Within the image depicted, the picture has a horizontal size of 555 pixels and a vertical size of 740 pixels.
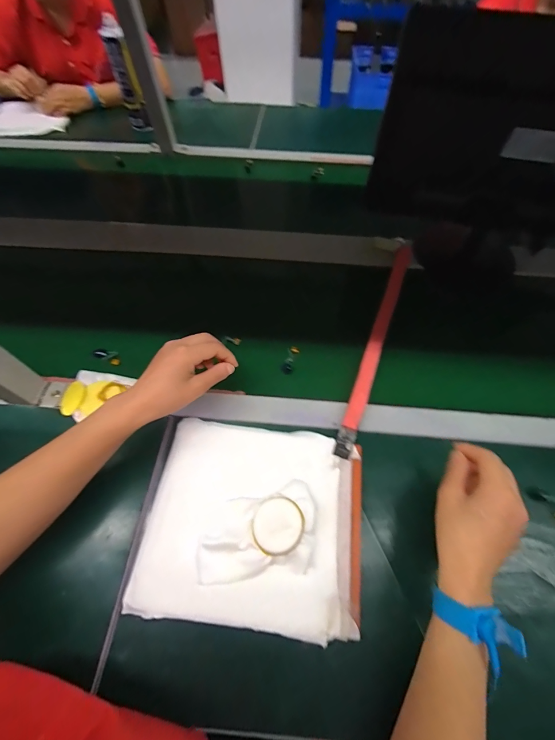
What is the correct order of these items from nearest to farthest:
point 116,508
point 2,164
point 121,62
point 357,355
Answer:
point 116,508
point 357,355
point 121,62
point 2,164

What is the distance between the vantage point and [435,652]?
0.292 m

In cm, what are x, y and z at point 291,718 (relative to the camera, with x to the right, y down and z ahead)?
(1.4, 31.9, 30.5)

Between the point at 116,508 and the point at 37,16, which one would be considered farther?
the point at 37,16

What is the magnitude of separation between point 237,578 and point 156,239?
0.641 metres

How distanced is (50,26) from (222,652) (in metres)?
1.587

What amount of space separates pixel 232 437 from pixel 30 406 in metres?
0.301

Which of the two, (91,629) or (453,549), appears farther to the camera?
(91,629)

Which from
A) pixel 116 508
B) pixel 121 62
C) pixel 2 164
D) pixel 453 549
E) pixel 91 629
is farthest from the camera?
pixel 2 164

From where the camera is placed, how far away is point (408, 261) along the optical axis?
59.6 cm

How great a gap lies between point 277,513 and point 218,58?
8.977 feet

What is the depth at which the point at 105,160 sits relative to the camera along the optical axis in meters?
0.903

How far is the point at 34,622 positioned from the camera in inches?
13.76

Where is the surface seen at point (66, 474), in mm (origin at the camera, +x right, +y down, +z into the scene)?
(-222, 109, 353)

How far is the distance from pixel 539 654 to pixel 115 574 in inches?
18.18

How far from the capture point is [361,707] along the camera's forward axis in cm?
29.9

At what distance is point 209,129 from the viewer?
1.068 metres

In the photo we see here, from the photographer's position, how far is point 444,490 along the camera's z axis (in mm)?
324

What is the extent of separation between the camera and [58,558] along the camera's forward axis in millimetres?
385

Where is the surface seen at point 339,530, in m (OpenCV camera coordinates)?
(0.076, 0.190, 0.384)

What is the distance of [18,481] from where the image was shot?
0.346 metres

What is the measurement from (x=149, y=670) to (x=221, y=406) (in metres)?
0.285

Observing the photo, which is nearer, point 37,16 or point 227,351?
point 227,351
